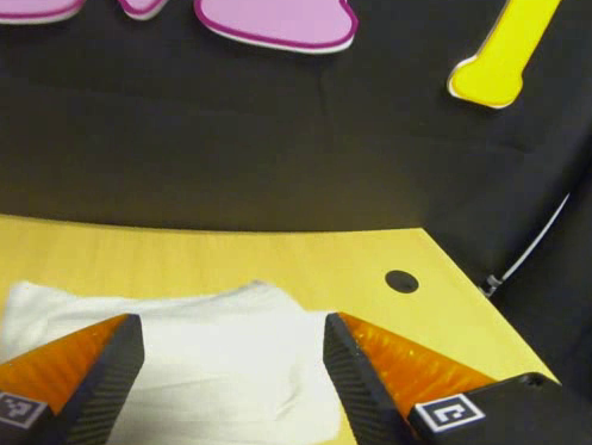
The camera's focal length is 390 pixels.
Query: Could you check which is nearer to the camera, point [23, 339] or point [32, 239]?
Result: Out of point [23, 339] and point [32, 239], closest to the camera is point [23, 339].
Query: Depth to point [535, 218], please.
Result: From the lens, point [535, 218] is about 70.2 cm away.
Query: What's the distance to point [126, 431] from the camera position?
Result: Point [126, 431] has a depth from the camera of 27.0 cm.
Query: How far does point [444, 364] sit from point [126, 431]?
Result: From point [126, 431] to point [444, 364] it is 29.6 cm.
Query: Tell me the distance from the camera to point [444, 364].
Result: The estimated depth of point [444, 364] from the camera is 11.0 cm.
Query: i need the depth for point [287, 116]
Result: The z-distance from the camera to point [287, 116] is 37.7 cm.
